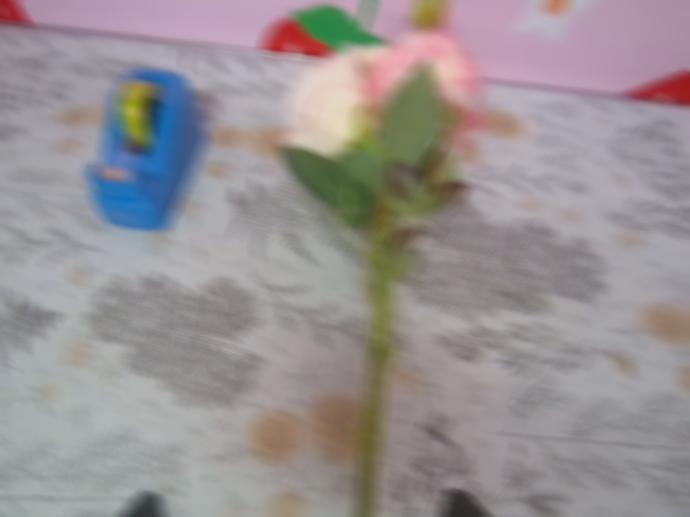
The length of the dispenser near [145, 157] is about five inches.
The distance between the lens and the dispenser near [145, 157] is eleven inches.
